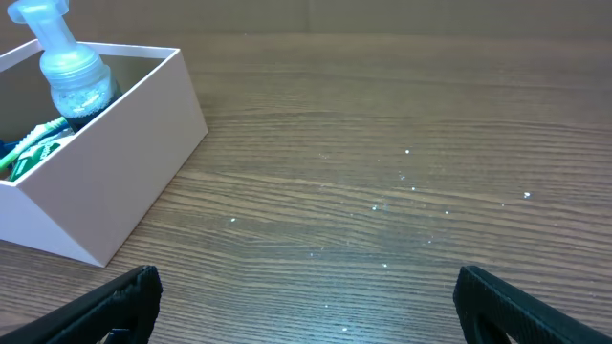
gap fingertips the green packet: 34.8 centimetres
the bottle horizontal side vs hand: left
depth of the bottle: 24.7 centimetres
